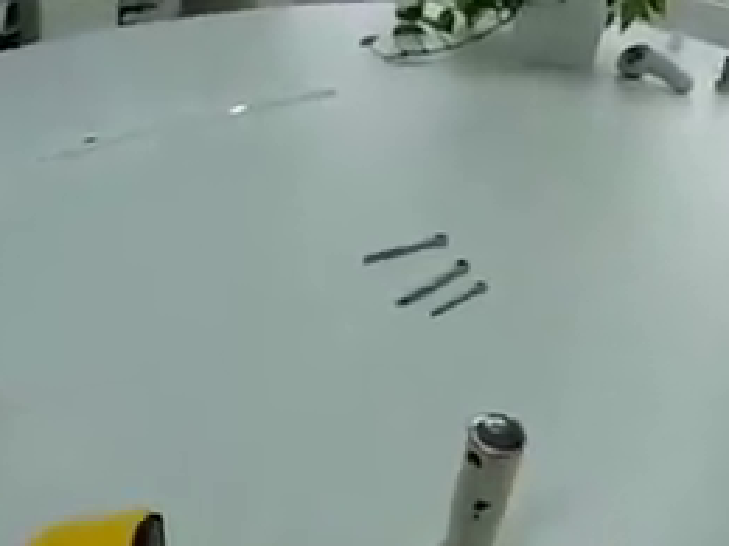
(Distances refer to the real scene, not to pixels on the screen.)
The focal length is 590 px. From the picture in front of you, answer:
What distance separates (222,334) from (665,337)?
0.692 feet

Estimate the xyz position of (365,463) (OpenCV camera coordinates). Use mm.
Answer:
(-1, 66, 200)

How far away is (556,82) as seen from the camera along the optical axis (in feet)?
2.404

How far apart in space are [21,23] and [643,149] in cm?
375.7

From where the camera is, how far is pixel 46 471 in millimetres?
183

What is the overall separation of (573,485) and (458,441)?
0.045 meters

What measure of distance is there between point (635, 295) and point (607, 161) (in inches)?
8.72

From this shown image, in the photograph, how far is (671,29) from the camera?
2.041 metres

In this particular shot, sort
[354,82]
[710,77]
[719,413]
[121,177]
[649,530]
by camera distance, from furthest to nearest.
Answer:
[710,77]
[354,82]
[121,177]
[719,413]
[649,530]

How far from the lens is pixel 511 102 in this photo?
0.616 meters

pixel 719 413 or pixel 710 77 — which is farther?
pixel 710 77

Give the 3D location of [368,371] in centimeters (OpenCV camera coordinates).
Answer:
(0.1, 4.0, 24.1)

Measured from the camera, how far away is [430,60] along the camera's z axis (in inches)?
30.25

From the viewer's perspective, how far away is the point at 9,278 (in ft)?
0.919

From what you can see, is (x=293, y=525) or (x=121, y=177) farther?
(x=121, y=177)

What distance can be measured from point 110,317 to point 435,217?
0.200 metres

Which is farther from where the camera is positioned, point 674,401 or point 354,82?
point 354,82

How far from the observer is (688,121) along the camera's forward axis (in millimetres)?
638

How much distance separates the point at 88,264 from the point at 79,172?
138 mm

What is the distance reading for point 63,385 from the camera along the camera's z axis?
22.0 centimetres

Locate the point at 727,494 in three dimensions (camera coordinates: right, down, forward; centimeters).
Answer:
(13.3, 8.5, 18.1)

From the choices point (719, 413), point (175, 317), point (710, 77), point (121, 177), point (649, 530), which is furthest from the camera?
point (710, 77)

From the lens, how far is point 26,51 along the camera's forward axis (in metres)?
0.797
